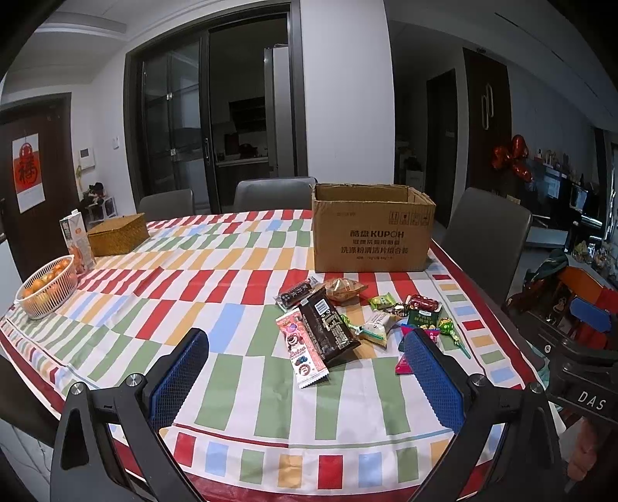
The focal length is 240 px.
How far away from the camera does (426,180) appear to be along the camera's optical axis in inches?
124.63

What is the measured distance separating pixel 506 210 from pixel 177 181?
216.2cm

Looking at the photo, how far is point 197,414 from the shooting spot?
20.9 cm

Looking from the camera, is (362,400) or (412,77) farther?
(412,77)

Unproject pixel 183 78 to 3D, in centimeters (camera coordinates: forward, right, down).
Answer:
(126.0, -96.9, -145.3)

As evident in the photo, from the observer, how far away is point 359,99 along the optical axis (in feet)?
4.07

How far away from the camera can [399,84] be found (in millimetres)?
2990

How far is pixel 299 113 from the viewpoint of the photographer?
132.3 centimetres

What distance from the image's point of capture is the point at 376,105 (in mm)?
1250

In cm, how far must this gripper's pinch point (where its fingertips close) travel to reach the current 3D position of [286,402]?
15.9

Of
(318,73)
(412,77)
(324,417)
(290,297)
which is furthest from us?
(412,77)

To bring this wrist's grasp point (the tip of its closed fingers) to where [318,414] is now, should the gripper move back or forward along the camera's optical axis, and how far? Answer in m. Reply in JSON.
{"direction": "forward", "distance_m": 0.085}

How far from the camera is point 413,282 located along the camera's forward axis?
0.42 m

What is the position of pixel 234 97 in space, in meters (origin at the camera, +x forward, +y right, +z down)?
(2.953, -1.130, -2.606)

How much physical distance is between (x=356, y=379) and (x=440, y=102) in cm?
359.6

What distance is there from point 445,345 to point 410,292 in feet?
0.44

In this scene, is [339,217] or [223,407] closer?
[223,407]

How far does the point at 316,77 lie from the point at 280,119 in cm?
43.1

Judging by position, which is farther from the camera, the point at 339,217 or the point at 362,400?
the point at 339,217

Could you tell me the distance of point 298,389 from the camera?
24.7 centimetres

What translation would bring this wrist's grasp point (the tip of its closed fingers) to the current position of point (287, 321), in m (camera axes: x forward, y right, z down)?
(0.207, -0.026, 0.050)

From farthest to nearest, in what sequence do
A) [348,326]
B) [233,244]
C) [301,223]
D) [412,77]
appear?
1. [412,77]
2. [301,223]
3. [233,244]
4. [348,326]

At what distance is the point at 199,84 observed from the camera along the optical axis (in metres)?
1.28

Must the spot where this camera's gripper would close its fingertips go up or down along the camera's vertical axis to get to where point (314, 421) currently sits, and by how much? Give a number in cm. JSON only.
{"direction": "down", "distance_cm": 13.1}

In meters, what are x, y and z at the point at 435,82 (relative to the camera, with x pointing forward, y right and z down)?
(2.231, 1.821, -2.529)

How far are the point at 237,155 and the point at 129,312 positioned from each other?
3.79 metres

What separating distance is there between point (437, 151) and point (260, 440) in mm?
3679
